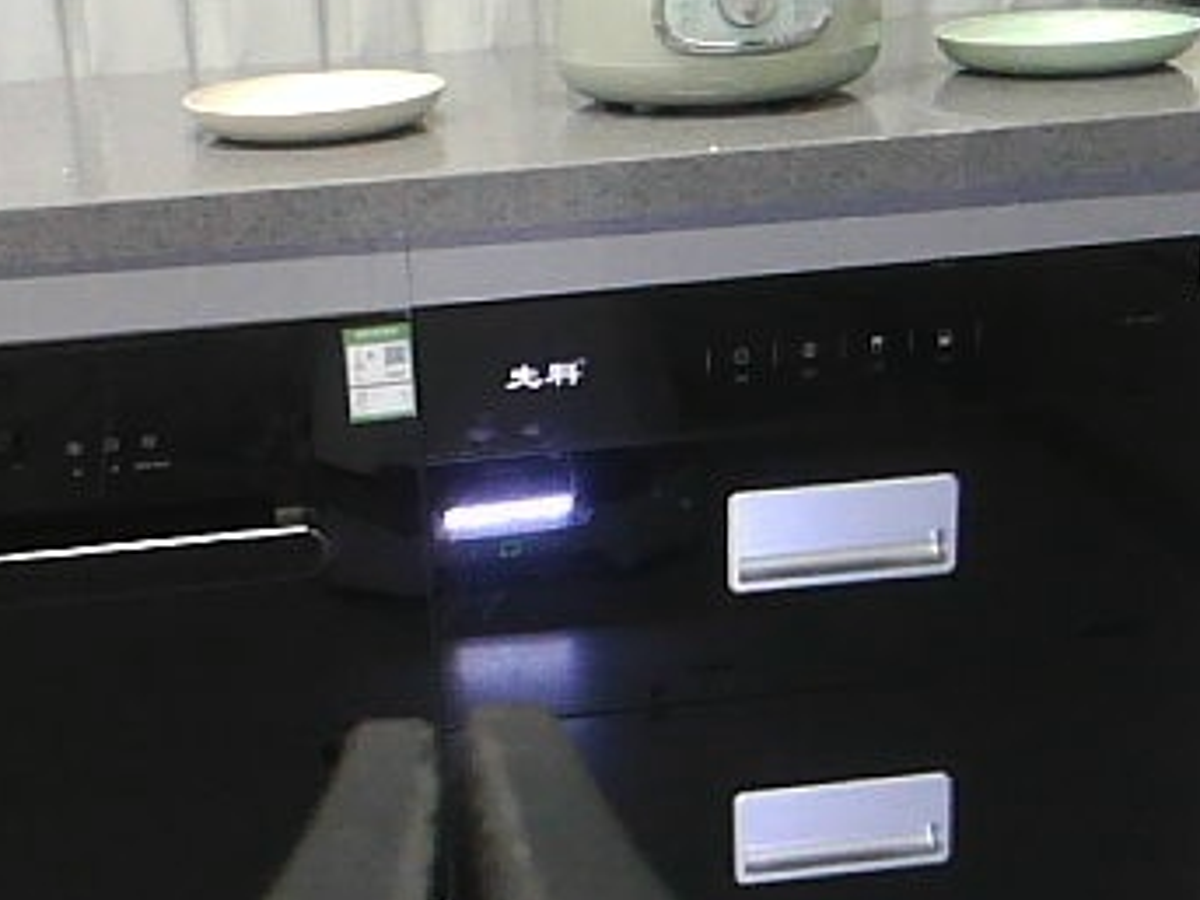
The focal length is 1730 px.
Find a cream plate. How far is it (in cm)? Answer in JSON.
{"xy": [313, 106], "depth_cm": 132.8}
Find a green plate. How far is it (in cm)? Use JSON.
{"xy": [1068, 40], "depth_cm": 128.5}
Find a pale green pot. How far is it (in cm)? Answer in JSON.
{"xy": [718, 12], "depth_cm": 118.7}
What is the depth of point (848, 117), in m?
1.204
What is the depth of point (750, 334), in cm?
116.4
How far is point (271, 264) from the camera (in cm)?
111.8
